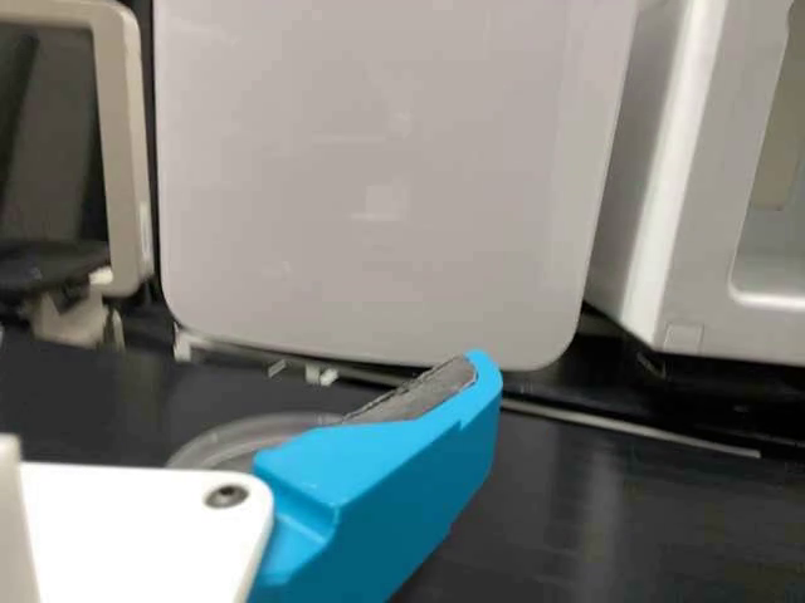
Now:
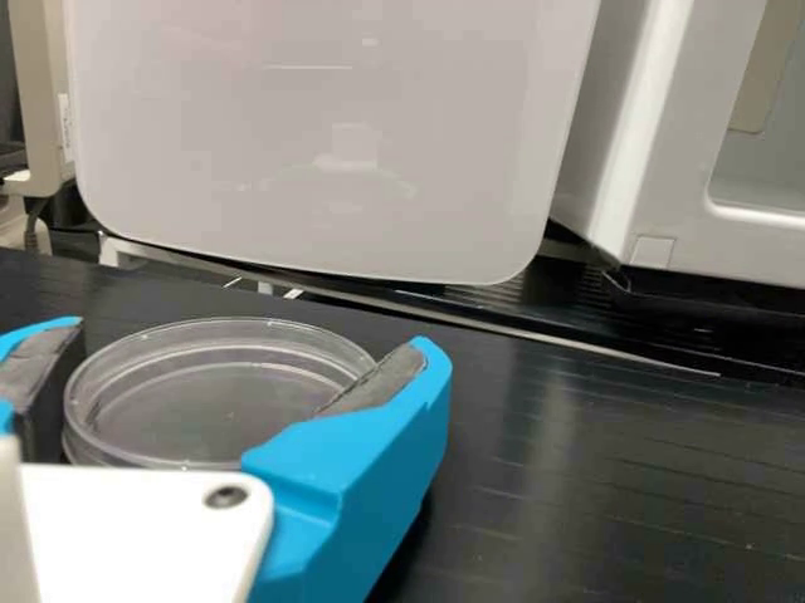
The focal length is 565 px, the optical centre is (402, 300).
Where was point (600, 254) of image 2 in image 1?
[634, 339]
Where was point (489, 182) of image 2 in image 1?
[526, 275]
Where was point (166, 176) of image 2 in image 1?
[236, 276]
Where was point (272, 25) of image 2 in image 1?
[331, 149]
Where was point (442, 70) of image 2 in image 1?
[479, 181]
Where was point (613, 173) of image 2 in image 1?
[640, 264]
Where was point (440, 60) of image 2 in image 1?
[478, 173]
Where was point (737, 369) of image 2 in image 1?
[776, 448]
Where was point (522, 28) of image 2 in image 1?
[549, 144]
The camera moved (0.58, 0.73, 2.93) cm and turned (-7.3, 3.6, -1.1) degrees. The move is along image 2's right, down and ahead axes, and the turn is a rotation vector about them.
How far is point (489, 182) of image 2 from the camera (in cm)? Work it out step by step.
Match in image 1: (526, 275)
Lens distortion: small
Corrected for the turn = (526, 275) rotated by (7.3, -3.6, 1.1) degrees = (492, 205)
Shift in y = 205 - 182 = 23 px
Pixels from centre = 205 - 300 = -95 px
Depth = (focal length * move down - pixels from centre * move ahead) / shift = (565 * 0.73 - (-95) * 2.93) / 23 = (412.45 - (-278.35)) / 23 = 690.8 / 23 = 30.0 cm
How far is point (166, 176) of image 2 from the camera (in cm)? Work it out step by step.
Match in image 1: (236, 276)
Lens distortion: small
Corrected for the turn = (236, 276) rotated by (7.3, -3.6, 1.1) degrees = (195, 198)
Shift in x = 195 - 166 = 29 px
Pixels from centre = 195 - 402 = -207 px
Depth = (focal length * move right - pixels from centre * move ahead) / shift = (565 * 0.58 - (-207) * 2.93) / 29 = (327.7 - (-606.51)) / 29 = 934.21 / 29 = 32.2 cm
